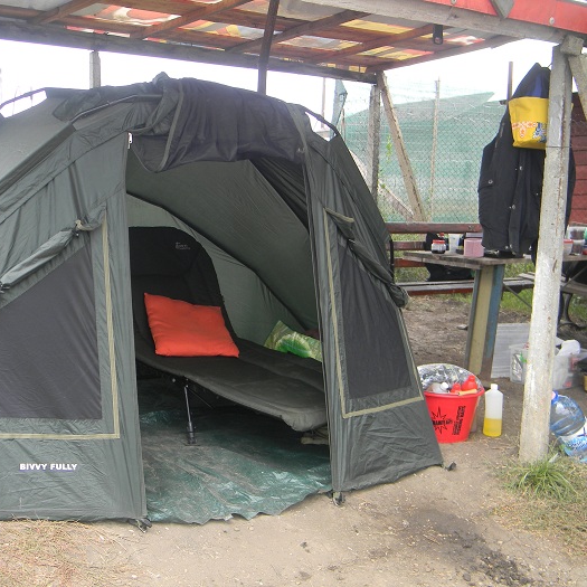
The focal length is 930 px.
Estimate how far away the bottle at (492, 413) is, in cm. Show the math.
Endpoints: (494, 383), (491, 437)
True size: about 28.6 cm
Size in pixels = sqrt((494 - 491)^2 + (437 - 383)^2) = 54 px
Distance from the camera = focal length * true size / size in pixels = 930 * 28.6 / 54 = 492.6 cm
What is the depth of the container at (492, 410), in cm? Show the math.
Endpoints: (494, 383), (491, 437)
True size: about 28.6 cm
Size in pixels = sqrt((494 - 491)^2 + (437 - 383)^2) = 54 px
Distance from the camera = focal length * true size / size in pixels = 930 * 28.6 / 54 = 492.6 cm
